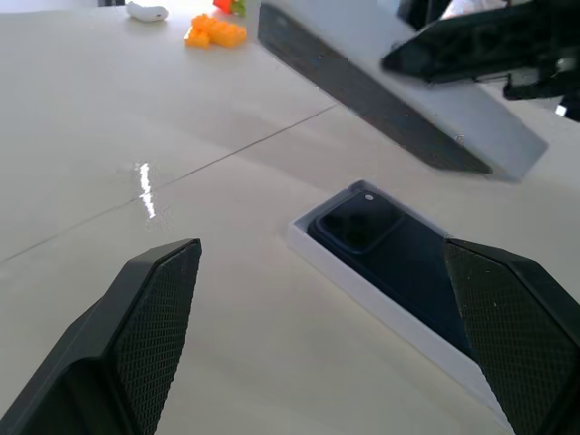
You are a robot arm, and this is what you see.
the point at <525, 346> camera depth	67 mm
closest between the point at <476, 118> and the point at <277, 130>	the point at <476, 118>
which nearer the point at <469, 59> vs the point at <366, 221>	the point at <469, 59>
